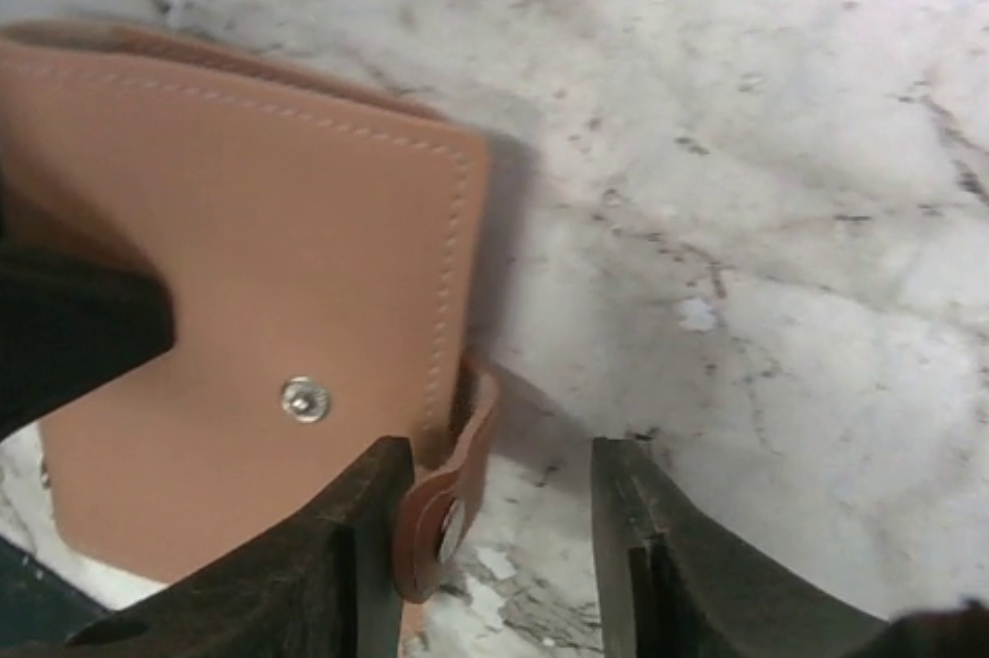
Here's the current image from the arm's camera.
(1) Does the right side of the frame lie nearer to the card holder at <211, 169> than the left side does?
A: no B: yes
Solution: A
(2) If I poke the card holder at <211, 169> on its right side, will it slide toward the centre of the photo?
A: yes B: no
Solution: B
